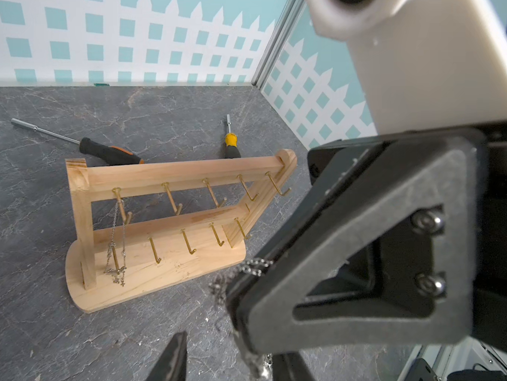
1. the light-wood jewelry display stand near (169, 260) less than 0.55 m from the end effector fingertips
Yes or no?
yes
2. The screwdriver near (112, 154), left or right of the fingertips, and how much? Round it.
left by 18 cm
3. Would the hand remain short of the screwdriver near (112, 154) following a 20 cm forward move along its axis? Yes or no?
yes
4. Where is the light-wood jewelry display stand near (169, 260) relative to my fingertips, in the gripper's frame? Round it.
left by 8 cm, down by 14 cm, forward by 23 cm
